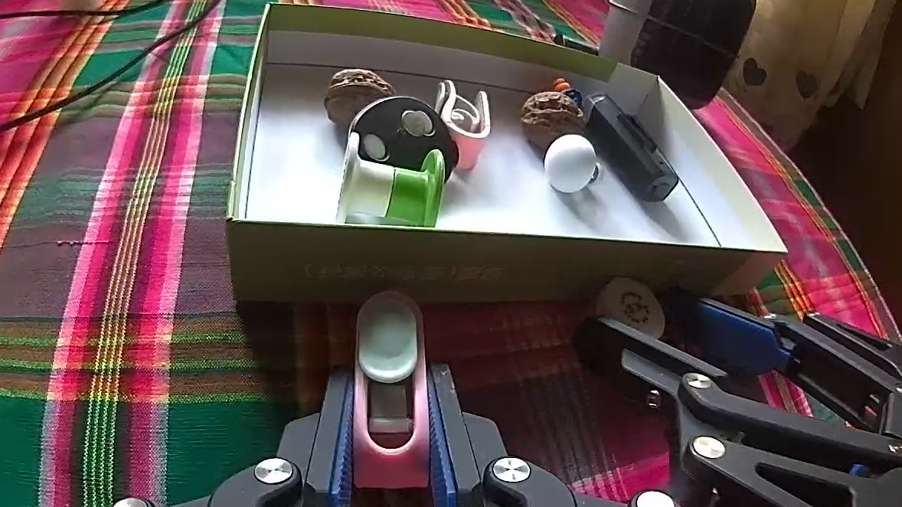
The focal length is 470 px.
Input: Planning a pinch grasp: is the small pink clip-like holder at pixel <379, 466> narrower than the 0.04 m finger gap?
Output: yes
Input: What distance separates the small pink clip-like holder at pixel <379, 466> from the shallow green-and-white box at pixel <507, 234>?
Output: 0.07 m
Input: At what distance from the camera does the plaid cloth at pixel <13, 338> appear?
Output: 0.11 m
